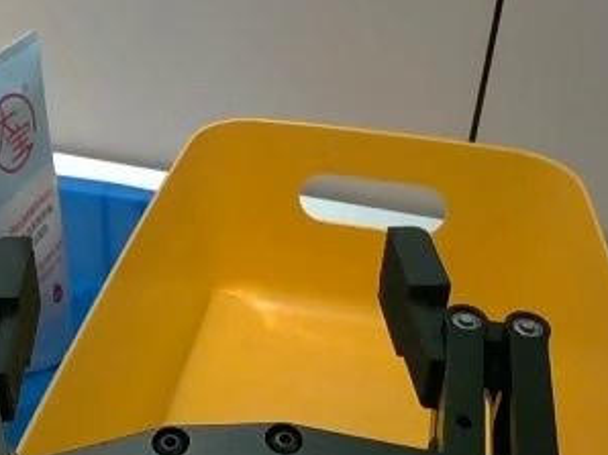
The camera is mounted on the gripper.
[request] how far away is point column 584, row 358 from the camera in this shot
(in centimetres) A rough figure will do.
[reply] Somewhere near 33cm.
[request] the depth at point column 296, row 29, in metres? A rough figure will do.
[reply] Point column 296, row 29 sits about 0.50m away.
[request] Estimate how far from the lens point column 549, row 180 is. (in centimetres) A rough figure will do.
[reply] About 39cm.
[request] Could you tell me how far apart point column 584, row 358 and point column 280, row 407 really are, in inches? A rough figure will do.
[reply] It's about 6in.
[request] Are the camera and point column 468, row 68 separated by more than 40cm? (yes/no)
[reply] yes
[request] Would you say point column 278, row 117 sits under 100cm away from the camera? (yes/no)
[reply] yes
